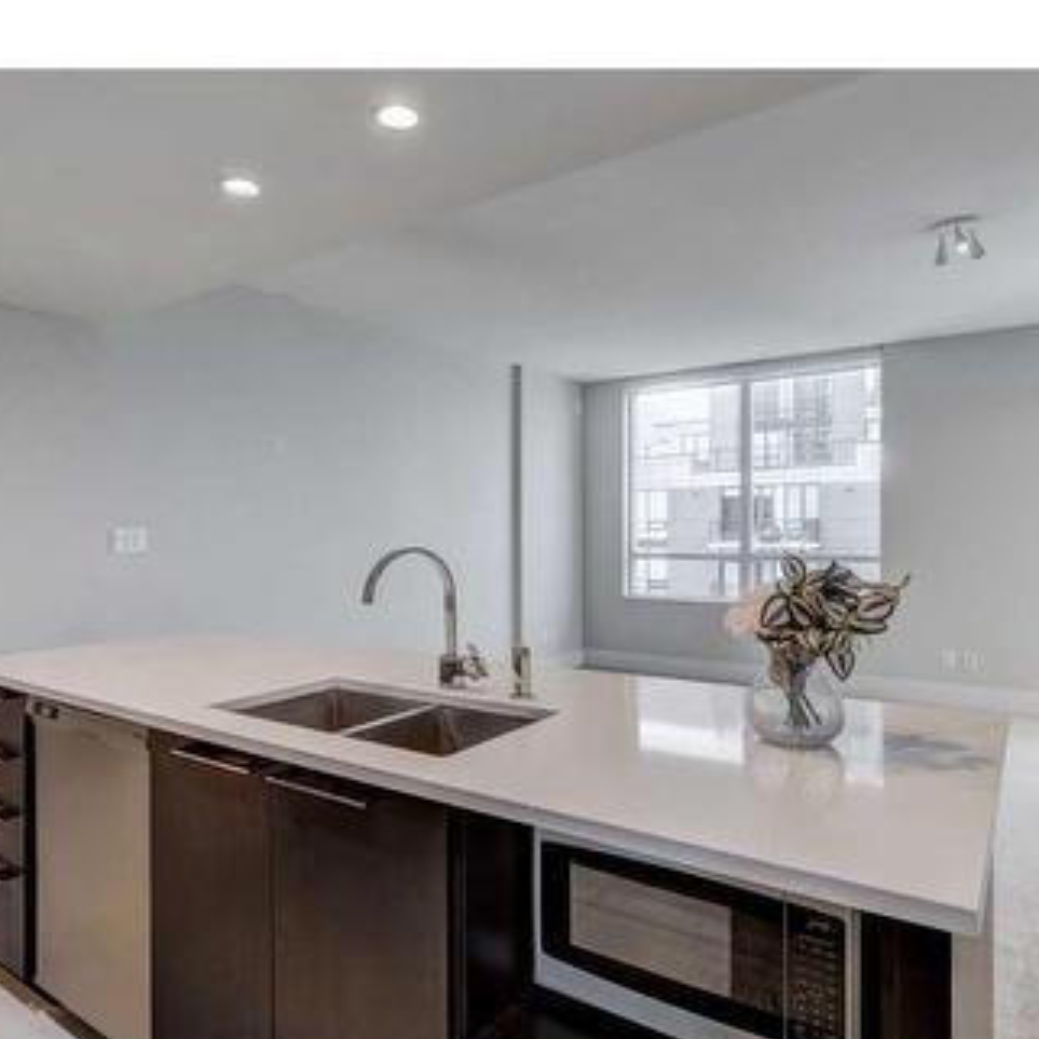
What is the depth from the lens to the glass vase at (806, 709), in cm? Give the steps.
Edge pixels: (747, 707), (845, 708)
Real span across the view ≈ 17.5 cm
Span in pixels = √((845 - 747)² + (708 - 707)²) = 98 px
Focal length ≈ 830 px
Depth = focal length × real span / span in pixels = 830 × 17.5 / 98 = 148.2 cm
